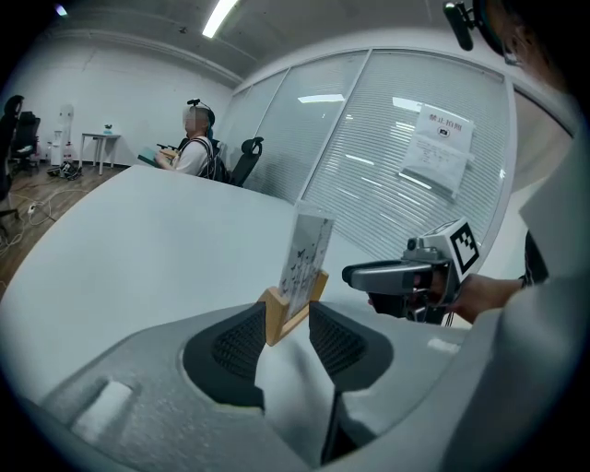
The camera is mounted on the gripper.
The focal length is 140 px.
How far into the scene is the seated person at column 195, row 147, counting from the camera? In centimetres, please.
Its depth is about 75.5 centimetres.
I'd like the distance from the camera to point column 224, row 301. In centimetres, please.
The camera is 15.6 centimetres from point column 224, row 301.
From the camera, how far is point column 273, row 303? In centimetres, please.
Roughly 12.0 centimetres from the viewpoint.
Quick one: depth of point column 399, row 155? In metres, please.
About 0.615 metres from the camera.
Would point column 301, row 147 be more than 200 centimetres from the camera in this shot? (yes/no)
no
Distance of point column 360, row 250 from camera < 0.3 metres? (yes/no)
no
